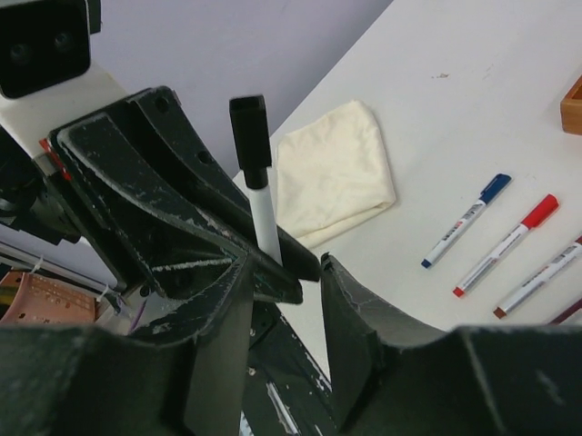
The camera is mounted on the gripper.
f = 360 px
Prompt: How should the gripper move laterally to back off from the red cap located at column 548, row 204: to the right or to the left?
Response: Left.

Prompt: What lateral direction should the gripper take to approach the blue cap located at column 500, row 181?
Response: Right.

